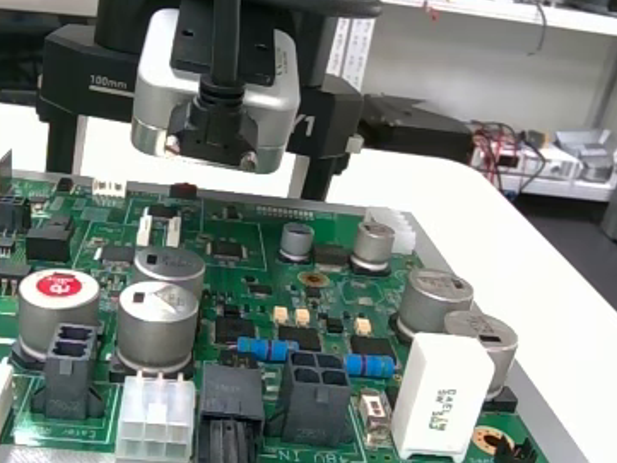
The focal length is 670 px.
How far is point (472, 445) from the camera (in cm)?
13.5
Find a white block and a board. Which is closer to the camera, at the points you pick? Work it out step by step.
White block: at (440, 397), depth: about 12.3 cm
Board: at (257, 229), depth: about 23.4 cm
Comparison: 12.3 < 23.4
Answer: white block
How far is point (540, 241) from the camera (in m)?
0.679
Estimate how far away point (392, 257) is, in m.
0.223
